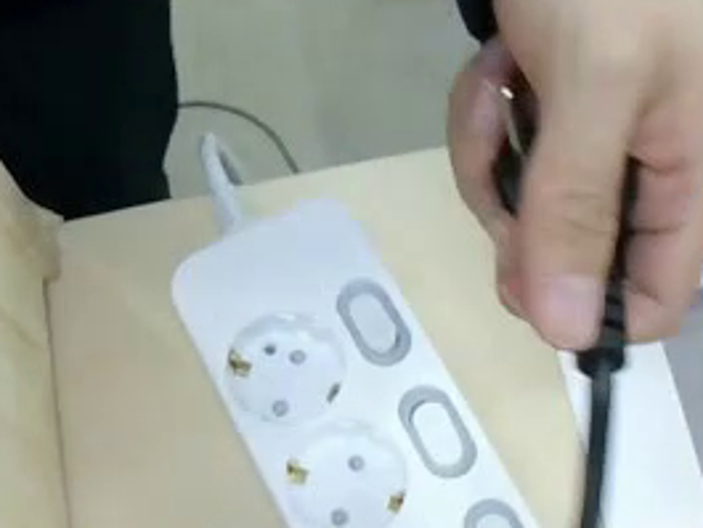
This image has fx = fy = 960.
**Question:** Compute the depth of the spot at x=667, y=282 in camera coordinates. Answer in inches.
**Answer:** 8.3 inches

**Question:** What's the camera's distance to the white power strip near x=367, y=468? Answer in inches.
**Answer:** 11.5 inches

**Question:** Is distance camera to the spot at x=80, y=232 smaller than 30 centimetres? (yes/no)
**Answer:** no

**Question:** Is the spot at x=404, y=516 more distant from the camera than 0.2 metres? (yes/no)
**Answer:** yes

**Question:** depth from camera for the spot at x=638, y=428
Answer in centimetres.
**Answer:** 33.4 centimetres

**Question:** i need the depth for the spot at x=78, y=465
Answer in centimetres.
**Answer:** 33.4 centimetres

